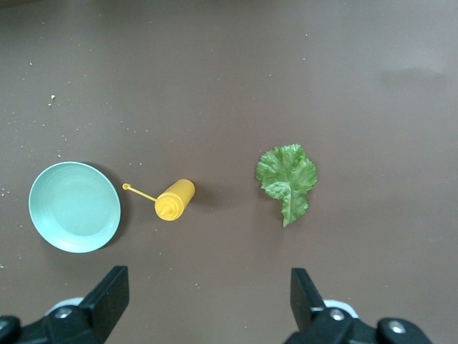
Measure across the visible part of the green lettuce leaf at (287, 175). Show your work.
Actual size: about 14.2 cm
Edge pixels: (272, 149), (306, 208)
Size in the image = sqrt((306 - 272)^2 + (208 - 149)^2) = 68 px
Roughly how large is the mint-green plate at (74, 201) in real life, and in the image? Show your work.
Actual size: about 19.5 cm
Edge pixels: (28, 207), (119, 207)
Size in the image = 119 - 28 = 91 px
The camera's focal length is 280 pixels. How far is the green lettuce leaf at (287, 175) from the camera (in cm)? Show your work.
Distance = focal length * actual size / size in the image = 280 * 14.2 / 68 = 58.5 cm
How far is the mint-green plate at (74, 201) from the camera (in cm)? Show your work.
Distance = focal length * actual size / size in the image = 280 * 19.5 / 91 = 60.0 cm
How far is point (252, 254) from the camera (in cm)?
60.6
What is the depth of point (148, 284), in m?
0.625
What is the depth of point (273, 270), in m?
0.610
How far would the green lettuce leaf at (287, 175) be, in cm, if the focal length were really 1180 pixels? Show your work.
Distance = focal length * actual size / size in the image = 1180 * 14.2 / 68 = 246.4 cm
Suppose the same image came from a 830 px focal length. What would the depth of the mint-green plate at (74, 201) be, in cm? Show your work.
Distance = focal length * actual size / size in the image = 830 * 19.5 / 91 = 177.9 cm
